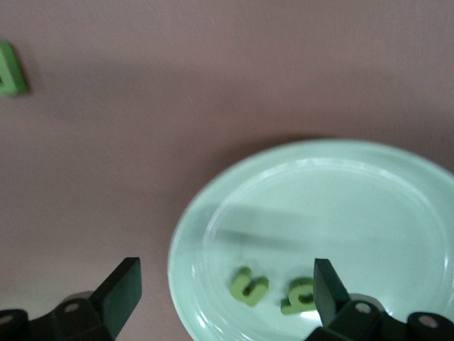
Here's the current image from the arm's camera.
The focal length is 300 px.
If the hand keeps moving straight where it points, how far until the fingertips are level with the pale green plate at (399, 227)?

Still 1.8 cm.

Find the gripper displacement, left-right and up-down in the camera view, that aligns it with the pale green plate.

Move the gripper 10.5 cm right and 2.2 cm up.

